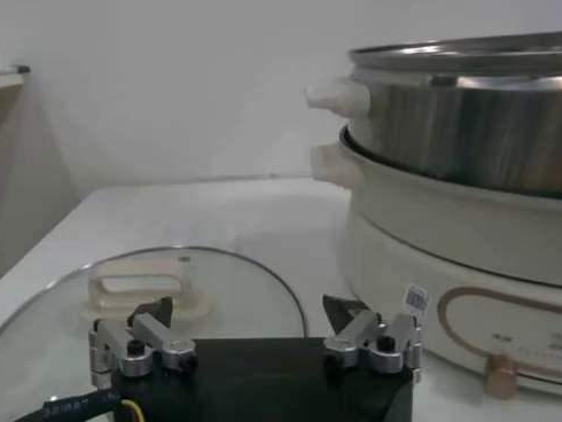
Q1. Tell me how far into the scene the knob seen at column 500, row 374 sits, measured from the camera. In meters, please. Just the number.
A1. 0.237

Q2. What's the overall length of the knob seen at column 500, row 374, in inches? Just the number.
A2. 1.1

